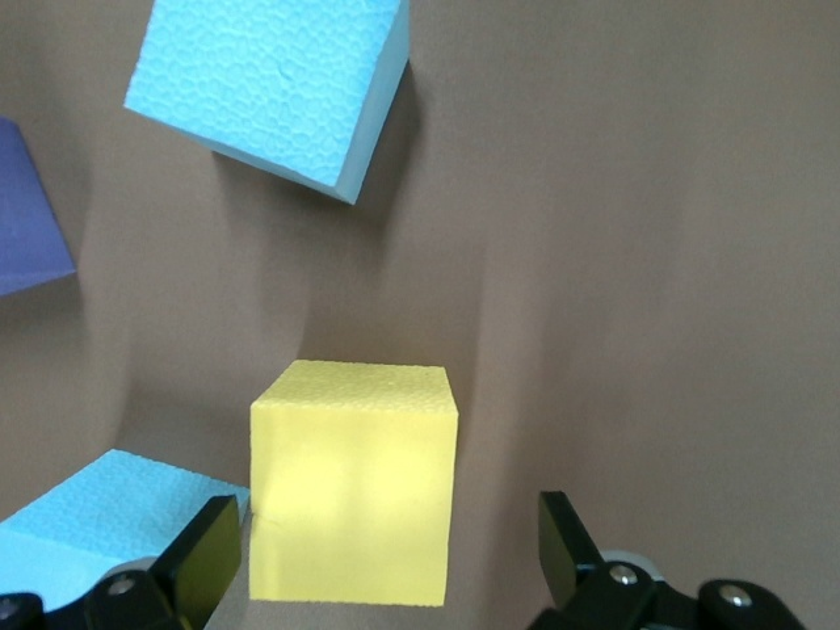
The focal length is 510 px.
Input: The yellow block located at <352, 481>: does the gripper go up or down in its camera picture to point straight at it?
Output: Up
Input: How far sideways must you move the gripper to be aligned with the yellow block located at <352, 481>? Write numbers in words.
Output: One centimetre to the left
